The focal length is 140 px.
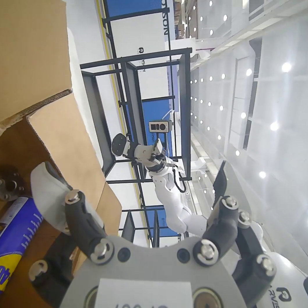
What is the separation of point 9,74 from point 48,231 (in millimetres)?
273

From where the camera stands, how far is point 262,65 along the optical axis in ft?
12.604

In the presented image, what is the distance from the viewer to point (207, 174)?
19.300 ft

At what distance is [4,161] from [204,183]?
19.929ft

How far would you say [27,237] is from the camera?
0.752ft

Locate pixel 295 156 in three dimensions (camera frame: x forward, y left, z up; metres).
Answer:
(3.526, -3.824, -0.062)

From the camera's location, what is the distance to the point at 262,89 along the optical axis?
3.972m

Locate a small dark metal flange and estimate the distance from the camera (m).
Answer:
(6, 181), 0.250 m

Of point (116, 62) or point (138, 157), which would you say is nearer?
point (138, 157)

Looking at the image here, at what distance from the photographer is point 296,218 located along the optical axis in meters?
3.683

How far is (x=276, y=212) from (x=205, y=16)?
22.680 ft

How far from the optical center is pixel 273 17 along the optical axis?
293.1 cm

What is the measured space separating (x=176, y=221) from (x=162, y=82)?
267.6 cm

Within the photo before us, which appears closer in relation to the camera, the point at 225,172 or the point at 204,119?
the point at 225,172

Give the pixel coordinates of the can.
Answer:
[2,245]

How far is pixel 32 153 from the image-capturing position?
0.270 meters

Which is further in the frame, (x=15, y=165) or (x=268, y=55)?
(x=268, y=55)

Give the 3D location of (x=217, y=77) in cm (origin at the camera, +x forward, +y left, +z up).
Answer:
(538.7, -247.1, 297.4)

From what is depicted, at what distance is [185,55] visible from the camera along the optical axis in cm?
69.1
